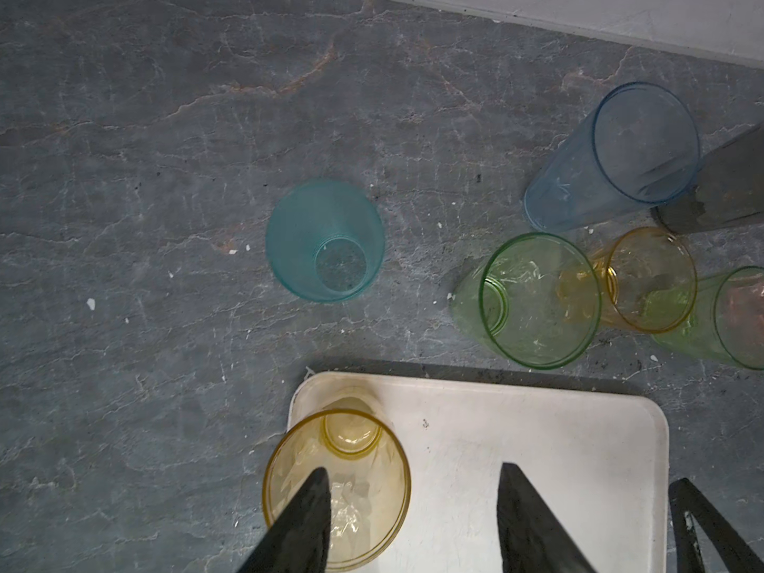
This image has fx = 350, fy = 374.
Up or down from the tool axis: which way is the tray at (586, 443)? Down.
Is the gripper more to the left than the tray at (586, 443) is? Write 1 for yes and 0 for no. 1
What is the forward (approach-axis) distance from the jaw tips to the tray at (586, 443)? 0.197 m.
